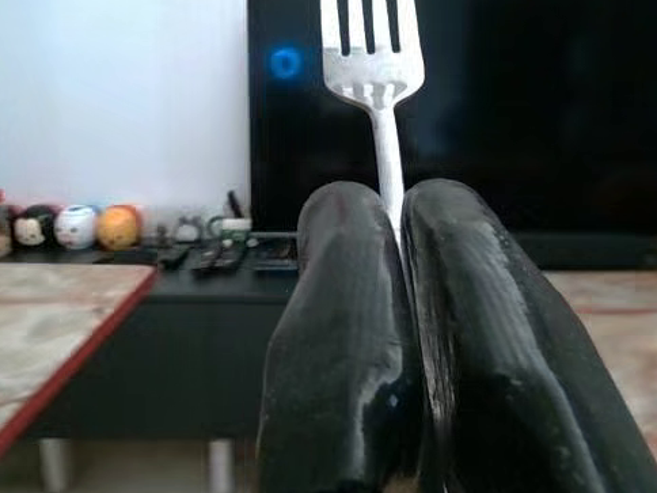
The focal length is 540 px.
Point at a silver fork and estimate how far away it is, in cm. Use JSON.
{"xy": [380, 78], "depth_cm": 12.4}
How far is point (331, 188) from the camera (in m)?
0.094
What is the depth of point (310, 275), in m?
0.070
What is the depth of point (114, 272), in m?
0.794
